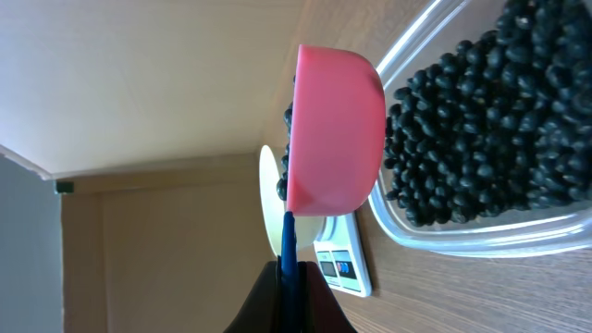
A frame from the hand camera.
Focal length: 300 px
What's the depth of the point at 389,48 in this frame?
About 30.2 cm
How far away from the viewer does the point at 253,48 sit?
About 61.1 cm
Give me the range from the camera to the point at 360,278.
About 38.1 cm
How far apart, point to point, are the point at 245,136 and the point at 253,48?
About 48.8 cm
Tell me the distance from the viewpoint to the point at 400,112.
About 20.6 cm
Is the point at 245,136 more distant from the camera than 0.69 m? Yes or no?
Yes
